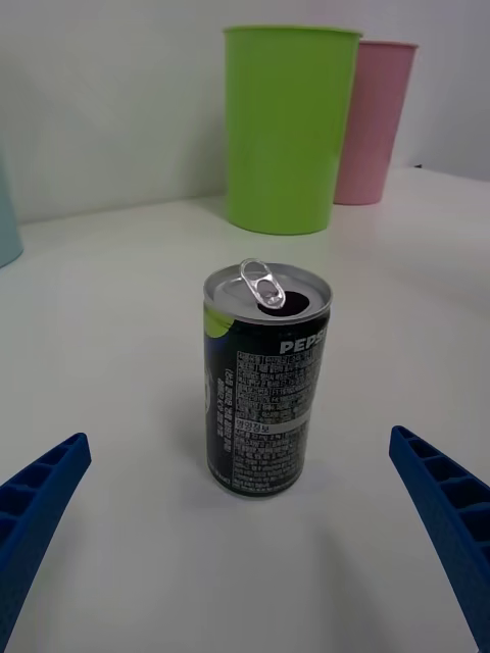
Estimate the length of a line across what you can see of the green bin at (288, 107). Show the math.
True size ≈ 14.5 cm
Edge pixels: (226, 127), (343, 132)
Size in the image = √((343 - 226)² + (132 - 127)²) = 117 px
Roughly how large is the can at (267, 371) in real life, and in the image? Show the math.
True size ≈ 11.2 cm
Edge pixels: (267, 263), (267, 495)
Size in the image = 495 - 263 = 232 px
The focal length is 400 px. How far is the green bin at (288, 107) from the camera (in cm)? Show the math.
Distance = focal length · true size / size in the image = 400 · 14.5 / 117 = 49.6 cm
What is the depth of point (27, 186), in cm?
52.7
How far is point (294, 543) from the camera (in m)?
0.180
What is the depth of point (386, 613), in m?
0.157
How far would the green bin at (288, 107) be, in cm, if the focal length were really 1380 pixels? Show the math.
Distance = focal length · true size / size in the image = 1380 · 14.5 / 117 = 171.0 cm
